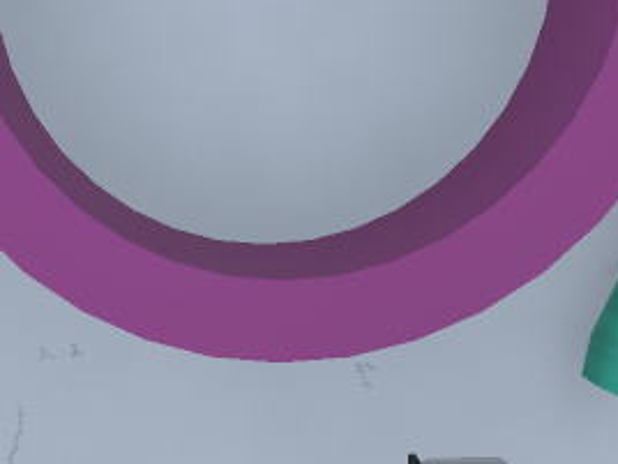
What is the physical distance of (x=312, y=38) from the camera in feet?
0.449

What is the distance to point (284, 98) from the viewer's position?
13.8 centimetres

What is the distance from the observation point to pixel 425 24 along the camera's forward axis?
0.139m

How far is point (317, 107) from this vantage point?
13.8cm

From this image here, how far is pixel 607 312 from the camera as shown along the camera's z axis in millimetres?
144

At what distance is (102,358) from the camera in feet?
0.461
